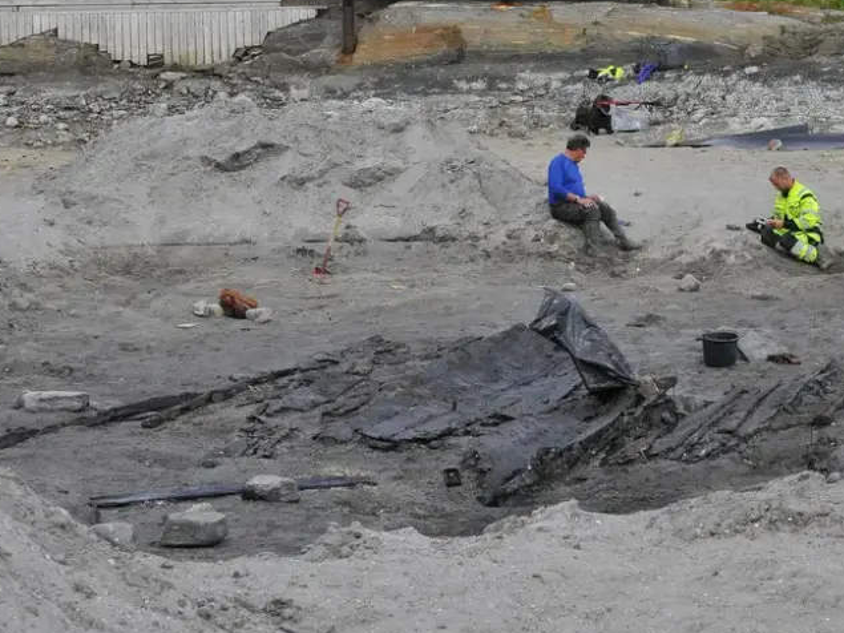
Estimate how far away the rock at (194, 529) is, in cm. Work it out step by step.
Edges: (161, 529), (228, 526)
Real size ≈ 32.8 cm
Size in the image = √((228 − 161)² + (529 − 526)²) = 67 px
Focal length ≈ 1730 px
Distance = focal length × real size / size in the image = 1730 × 32.8 / 67 = 846.9 cm
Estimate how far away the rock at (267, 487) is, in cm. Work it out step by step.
Edges: (243, 489), (299, 489)
Real size ≈ 30.4 cm
Size in the image = 299 − 243 = 56 px
Distance = focal length × real size / size in the image = 1730 × 30.4 / 56 = 939.1 cm
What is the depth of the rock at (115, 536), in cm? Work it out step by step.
Edges: (91, 528), (134, 532)
Real size ≈ 20.2 cm
Size in the image = √((134 − 91)² + (532 − 528)²) = 43 px
Distance = focal length × real size / size in the image = 1730 × 20.2 / 43 = 812.7 cm
